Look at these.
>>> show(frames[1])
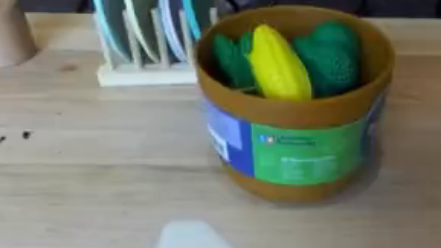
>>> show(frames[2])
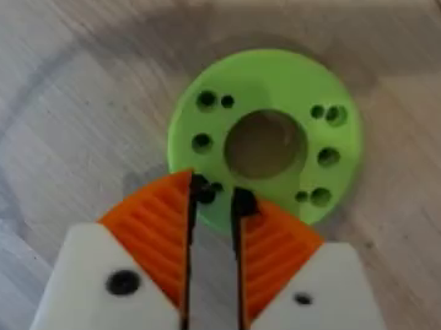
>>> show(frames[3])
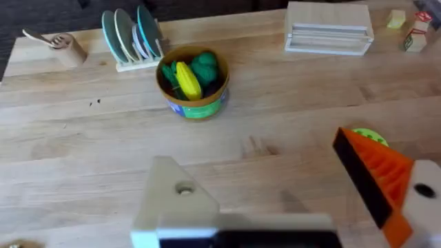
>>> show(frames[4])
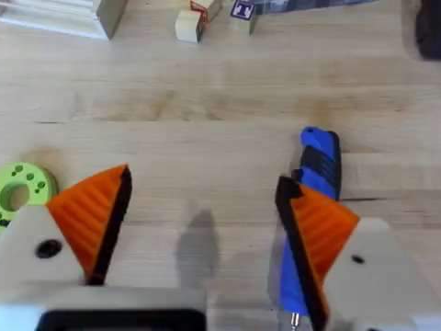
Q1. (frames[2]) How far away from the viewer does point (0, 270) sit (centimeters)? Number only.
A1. 23.1

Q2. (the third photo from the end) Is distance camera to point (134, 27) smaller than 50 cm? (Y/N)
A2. Y

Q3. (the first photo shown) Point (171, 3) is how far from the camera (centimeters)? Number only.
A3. 52.2

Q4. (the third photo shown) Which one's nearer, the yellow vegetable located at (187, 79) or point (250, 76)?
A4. yellow vegetable located at (187, 79)

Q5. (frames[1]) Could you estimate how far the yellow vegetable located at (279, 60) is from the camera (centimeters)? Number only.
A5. 37.2

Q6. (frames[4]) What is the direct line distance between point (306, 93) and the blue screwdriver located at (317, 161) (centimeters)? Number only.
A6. 11.1

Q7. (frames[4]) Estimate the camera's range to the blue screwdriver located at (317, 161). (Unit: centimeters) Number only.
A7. 38.0

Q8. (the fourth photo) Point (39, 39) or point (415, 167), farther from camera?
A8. point (39, 39)

